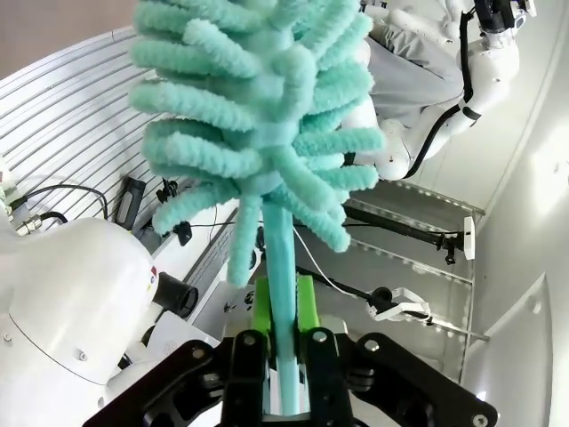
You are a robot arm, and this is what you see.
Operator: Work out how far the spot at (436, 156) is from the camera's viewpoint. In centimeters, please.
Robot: 349.3
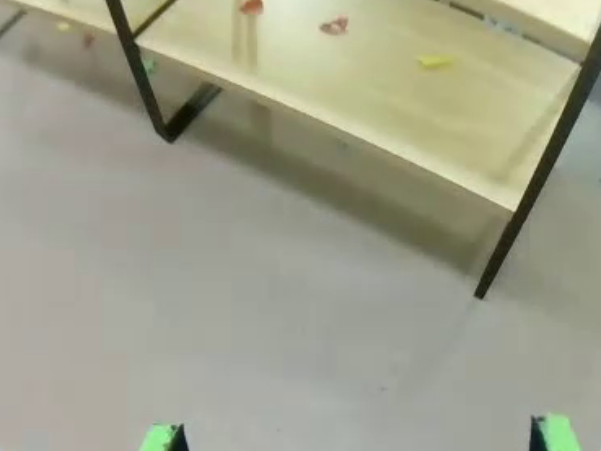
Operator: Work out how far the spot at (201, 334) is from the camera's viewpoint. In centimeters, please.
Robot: 57.1
